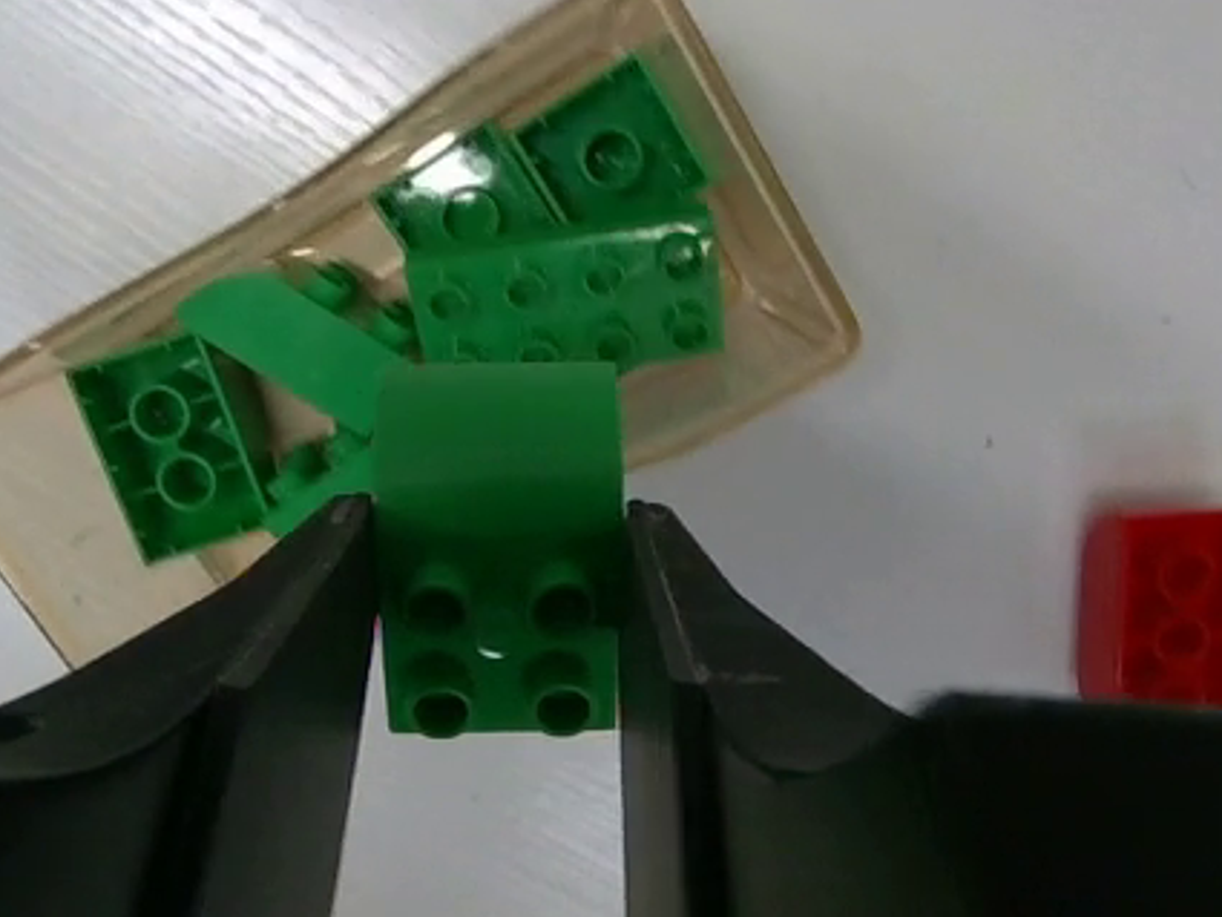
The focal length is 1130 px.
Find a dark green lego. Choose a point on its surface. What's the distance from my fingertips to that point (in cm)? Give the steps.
Where the fingertips would meet: pixel (477, 531), depth ≈ 14.9 cm
Dark green lego: pixel (173, 415), depth ≈ 25.2 cm
Ahead = object depth − fingertip depth = 25.2 − 14.9 = 10.3 cm
Right of the fingertips ≈ -7.2 cm
Down from the fingertips ≈ -1.4 cm
Straight-line distance = √(ahead² + right² + down²) = √(10.3² + (-7.2)² + (-1.4)²) = 12.6 cm
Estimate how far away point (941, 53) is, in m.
0.25
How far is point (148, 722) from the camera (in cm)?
7.6
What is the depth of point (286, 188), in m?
0.26
